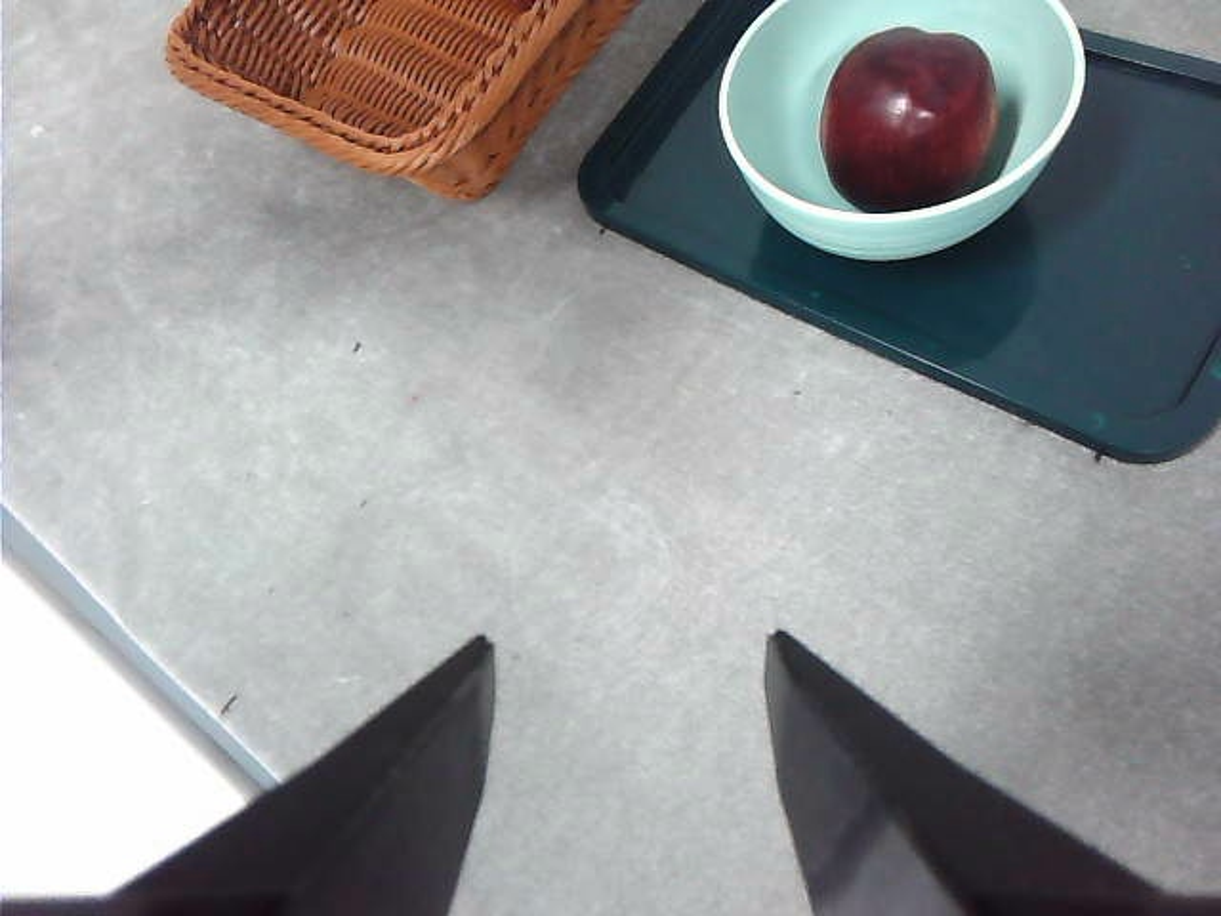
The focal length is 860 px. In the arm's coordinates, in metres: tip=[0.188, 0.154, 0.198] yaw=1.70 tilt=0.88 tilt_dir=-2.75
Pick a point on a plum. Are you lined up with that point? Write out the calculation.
Plum: at (909, 115)
Going straight down, the gripper lands at: (789, 793)
Offset right in the image ≈ 0.064 m
Offset up in the image ≈ 0.208 m
Image right, in the arm's axes = (cos(yaw), sin(yaw)) = (cos(1.70), sin(1.70)) = (-0.129, 0.992)
Image up, in the arm's axes = (-sin(yaw), cos(yaw)) = (-0.992, -0.129)
Move = offset right × image right + offset up × image up = 0.064 × (-0.129, 0.992) + 0.208 × (-0.992, -0.129) = (-0.215, 0.037) m
Goal = tip + move = (0.188, 0.154) + (-0.215, 0.037) = (-0.027, 0.191) m
Length of the move = √((-0.215)² + 0.037²) = 0.218 m
Lined up (within 0.02 m)? 0.218 ≥ 0.02, so no
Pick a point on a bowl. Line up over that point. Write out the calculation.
Bowl: at (764, 136)
Going straight down, the gripper lands at: (789, 793)
Offset right in the image ≈ 0.014 m (measured in the arm's xy plane; from this camera angle, the point appears left of the landing spot)
Offset up in the image ≈ 0.234 m
Image right, in the arm's axes = (cos(yaw), sin(yaw)) = (cos(1.70), sin(1.70)) = (-0.129, 0.992)
Image up, in the arm's axes = (-sin(yaw), cos(yaw)) = (-0.992, -0.129)
Move = offset right × image right + offset up × image up = 0.014 × (-0.129, 0.992) + 0.234 × (-0.992, -0.129) = (-0.234, -0.016) m
Goal = tip + move = (0.188, 0.154) + (-0.234, -0.016) = (-0.046, 0.138) m
Length of the move = √((-0.234)² + (-0.016)²) = 0.235 m
Lined up before moving (within 0.02 m)? 0.235 ≥ 0.02, so no
